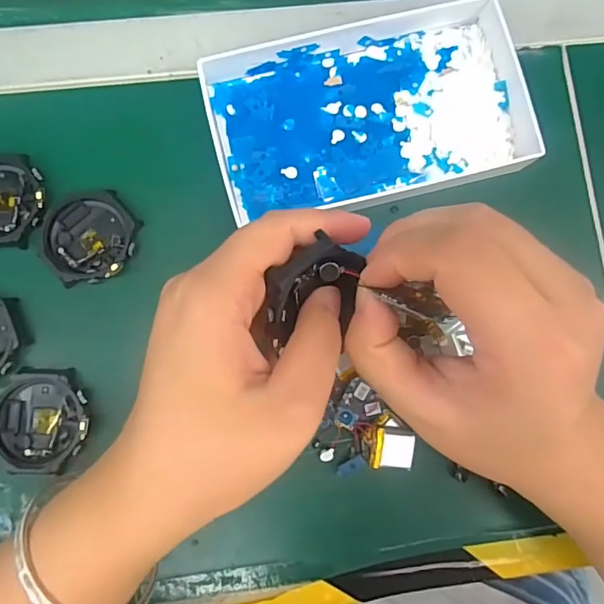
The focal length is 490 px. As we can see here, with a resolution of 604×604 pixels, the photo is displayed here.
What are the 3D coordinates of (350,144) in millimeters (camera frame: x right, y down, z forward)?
(28, -93, 282)

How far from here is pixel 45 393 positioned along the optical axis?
0.26m

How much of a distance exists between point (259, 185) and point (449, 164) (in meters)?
0.11

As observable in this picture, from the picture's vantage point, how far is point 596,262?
295 millimetres

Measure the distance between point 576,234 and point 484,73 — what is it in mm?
112

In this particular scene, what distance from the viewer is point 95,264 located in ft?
0.87

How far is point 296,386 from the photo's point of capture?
16.8cm

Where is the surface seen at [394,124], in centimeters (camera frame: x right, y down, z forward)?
(5.4, -10.5, 28.3)

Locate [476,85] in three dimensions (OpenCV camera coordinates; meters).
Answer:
(0.102, -0.128, 0.283)

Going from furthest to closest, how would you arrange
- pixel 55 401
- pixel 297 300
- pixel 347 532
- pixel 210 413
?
1. pixel 347 532
2. pixel 55 401
3. pixel 297 300
4. pixel 210 413

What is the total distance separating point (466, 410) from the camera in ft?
0.53

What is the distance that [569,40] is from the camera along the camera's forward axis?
30.1 cm

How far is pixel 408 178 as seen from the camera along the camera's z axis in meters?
0.28

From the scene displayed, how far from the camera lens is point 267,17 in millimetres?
292

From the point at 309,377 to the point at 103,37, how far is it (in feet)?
0.81

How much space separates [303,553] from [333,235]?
0.830 feet

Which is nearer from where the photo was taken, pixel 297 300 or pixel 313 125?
pixel 297 300

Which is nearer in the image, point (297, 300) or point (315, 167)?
point (297, 300)

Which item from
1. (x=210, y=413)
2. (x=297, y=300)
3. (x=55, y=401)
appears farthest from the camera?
(x=55, y=401)

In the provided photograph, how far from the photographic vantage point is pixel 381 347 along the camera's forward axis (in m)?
0.18

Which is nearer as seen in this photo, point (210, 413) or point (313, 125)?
point (210, 413)

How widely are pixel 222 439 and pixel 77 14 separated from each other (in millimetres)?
305

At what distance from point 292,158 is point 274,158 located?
0.036 feet
